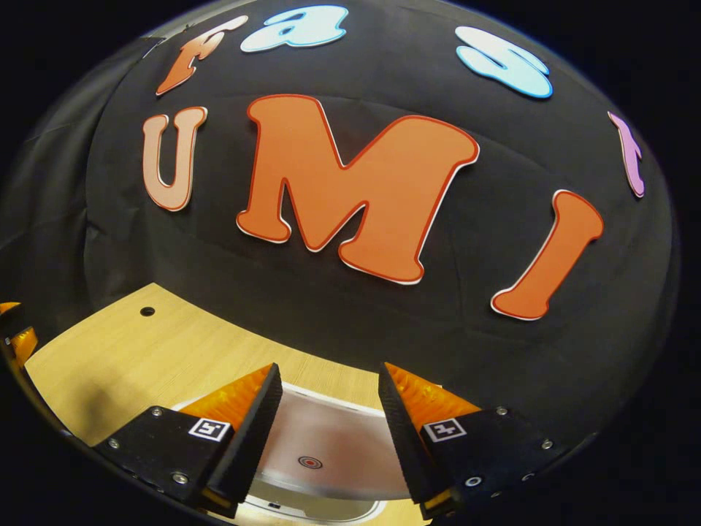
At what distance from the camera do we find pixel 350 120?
0.262 m

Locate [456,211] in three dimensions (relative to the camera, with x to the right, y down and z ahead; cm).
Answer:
(15.3, -8.4, 30.5)

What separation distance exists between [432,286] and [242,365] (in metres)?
0.504

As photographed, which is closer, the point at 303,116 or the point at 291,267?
the point at 303,116

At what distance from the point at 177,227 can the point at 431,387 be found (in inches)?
24.44

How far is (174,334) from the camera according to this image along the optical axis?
51.3cm

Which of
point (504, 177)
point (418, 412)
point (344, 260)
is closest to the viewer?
point (418, 412)

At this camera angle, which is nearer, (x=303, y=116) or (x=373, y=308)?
(x=303, y=116)

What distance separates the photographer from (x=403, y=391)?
107mm

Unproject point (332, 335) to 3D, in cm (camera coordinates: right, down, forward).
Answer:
(-3.9, 18.9, 51.0)

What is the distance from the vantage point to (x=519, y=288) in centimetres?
33.9

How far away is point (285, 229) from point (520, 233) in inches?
15.16

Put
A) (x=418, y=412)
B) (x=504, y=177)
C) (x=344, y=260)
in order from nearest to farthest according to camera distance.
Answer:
(x=418, y=412), (x=504, y=177), (x=344, y=260)

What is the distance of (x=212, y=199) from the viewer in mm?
386

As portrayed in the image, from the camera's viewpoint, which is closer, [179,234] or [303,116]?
[303,116]

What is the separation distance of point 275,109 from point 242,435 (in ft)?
1.319

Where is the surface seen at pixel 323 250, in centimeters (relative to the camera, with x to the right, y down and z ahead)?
(-4.4, -2.3, 38.8)

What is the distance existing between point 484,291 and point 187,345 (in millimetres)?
736

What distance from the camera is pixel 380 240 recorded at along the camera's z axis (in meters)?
0.349

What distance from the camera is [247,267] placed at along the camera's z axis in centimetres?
46.0

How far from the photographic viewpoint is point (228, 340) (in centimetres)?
57.9

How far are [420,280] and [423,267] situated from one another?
0.031 metres

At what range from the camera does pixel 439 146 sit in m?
0.256
